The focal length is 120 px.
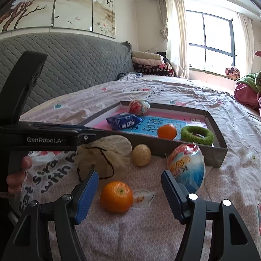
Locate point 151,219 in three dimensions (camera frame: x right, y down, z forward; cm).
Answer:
(2.4, 9.9, 11.1)

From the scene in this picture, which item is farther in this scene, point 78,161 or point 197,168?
point 78,161

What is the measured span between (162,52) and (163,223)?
116.40 inches

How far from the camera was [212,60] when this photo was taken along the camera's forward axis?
8.061ft

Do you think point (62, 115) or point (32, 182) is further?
point (62, 115)

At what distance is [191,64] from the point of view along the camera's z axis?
2.71 meters

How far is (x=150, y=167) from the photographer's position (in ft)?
0.59

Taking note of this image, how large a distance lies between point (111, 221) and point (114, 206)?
0.78 inches

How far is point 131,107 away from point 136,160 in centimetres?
20.5

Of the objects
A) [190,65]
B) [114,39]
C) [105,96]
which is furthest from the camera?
[190,65]

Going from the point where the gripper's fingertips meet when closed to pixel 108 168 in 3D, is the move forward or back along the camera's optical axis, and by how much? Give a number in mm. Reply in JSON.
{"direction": "forward", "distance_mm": 35}

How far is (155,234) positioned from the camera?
0.305 ft

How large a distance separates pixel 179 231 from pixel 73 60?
1.10 meters

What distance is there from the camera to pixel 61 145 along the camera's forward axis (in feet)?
0.33

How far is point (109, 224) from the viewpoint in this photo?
0.344ft

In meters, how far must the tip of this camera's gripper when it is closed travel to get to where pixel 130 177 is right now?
0.05

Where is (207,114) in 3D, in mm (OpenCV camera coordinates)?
(232, -54, 317)

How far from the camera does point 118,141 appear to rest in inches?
6.76

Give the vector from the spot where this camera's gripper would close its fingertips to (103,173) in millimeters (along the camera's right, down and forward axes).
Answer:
(-39, 12, 35)

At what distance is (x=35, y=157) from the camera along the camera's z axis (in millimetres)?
198

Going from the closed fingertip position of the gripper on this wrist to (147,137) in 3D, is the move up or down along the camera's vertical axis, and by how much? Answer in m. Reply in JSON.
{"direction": "up", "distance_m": 0.036}

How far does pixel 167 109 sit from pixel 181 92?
373 millimetres

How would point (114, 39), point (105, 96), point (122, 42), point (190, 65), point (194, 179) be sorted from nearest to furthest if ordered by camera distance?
point (194, 179) → point (105, 96) → point (114, 39) → point (122, 42) → point (190, 65)

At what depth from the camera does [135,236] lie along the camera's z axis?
3.57 inches

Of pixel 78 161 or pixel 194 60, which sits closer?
pixel 78 161

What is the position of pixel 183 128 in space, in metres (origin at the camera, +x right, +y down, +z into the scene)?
(0.110, -0.006, 0.243)

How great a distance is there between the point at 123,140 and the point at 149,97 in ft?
1.41
